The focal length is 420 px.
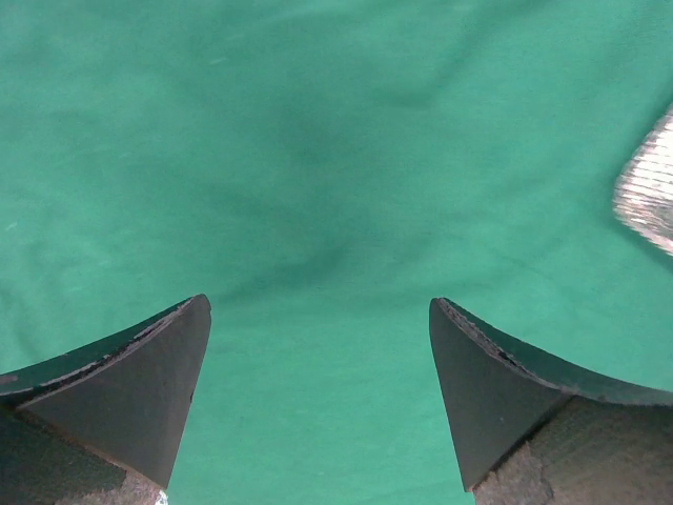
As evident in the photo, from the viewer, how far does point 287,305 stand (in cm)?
27.0

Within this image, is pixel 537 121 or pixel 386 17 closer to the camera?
pixel 386 17

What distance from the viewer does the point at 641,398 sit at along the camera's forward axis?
6.1 cm

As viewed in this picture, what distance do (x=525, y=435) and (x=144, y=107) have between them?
0.221 metres

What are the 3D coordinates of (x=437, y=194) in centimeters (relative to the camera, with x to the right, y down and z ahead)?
(6.4, -3.9, 25.7)

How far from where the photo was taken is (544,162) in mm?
259

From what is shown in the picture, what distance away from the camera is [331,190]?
9.65 inches

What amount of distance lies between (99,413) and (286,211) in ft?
0.578

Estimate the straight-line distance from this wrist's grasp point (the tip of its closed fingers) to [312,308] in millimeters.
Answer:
125

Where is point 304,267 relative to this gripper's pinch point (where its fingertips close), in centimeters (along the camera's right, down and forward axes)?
(-1.4, -1.1, 11.2)

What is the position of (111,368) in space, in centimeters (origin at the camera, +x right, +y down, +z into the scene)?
(-4.6, 2.3, 8.5)

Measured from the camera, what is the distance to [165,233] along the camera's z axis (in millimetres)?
240

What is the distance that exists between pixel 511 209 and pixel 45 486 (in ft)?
0.878

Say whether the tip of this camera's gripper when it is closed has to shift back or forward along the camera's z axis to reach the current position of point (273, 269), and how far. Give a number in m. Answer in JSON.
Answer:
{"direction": "forward", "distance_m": 0.109}

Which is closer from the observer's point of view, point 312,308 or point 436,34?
point 436,34

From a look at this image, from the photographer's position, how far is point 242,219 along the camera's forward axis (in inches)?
9.60

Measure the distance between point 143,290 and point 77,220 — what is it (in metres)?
0.054

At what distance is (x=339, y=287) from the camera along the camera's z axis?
270mm

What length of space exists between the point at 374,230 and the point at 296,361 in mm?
106

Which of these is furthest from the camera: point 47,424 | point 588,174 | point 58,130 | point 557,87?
point 588,174

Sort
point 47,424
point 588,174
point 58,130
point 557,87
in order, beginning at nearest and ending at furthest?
point 47,424 < point 58,130 < point 557,87 < point 588,174

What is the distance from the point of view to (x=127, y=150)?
0.220 meters

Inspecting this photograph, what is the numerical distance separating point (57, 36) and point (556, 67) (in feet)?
0.871

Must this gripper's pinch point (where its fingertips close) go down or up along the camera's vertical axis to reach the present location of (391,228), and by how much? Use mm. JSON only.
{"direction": "up", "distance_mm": 35}

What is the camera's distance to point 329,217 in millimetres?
251

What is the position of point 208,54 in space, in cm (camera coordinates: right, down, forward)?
(-6.4, -10.3, 20.8)
